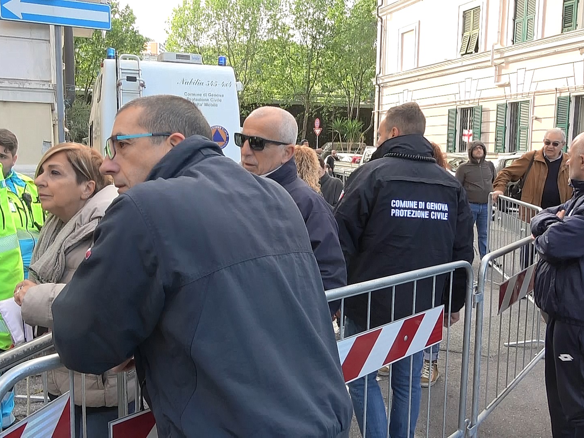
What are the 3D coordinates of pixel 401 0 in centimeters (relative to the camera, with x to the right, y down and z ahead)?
(478, -956, 2571)

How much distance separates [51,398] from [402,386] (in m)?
1.85

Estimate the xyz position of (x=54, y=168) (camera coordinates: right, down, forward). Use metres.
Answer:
(-1.07, -0.23, 2.59)

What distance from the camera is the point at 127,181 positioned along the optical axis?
1.71 metres

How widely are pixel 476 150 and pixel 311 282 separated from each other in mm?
7602

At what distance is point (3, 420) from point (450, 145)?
22.1m

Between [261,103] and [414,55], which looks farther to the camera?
[261,103]

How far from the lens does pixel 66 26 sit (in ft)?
20.0

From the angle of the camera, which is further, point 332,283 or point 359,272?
point 359,272

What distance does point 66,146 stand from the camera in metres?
2.66

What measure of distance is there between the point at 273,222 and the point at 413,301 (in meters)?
1.95

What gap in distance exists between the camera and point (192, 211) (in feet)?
4.45

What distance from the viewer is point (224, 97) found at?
781 cm

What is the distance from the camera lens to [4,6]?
19.1 ft

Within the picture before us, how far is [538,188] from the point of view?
7.12 m

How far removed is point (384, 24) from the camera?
27.7m

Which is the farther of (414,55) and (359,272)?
(414,55)

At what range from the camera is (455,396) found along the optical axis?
4.40m

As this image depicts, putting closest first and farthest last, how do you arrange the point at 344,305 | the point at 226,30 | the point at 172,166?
the point at 172,166 < the point at 344,305 < the point at 226,30

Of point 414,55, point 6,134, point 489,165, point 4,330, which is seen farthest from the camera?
point 414,55

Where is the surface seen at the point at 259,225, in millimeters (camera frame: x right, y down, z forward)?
(-81, 17, 1457)

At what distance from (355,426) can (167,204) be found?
3.14 m

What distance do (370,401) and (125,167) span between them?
81.9 inches
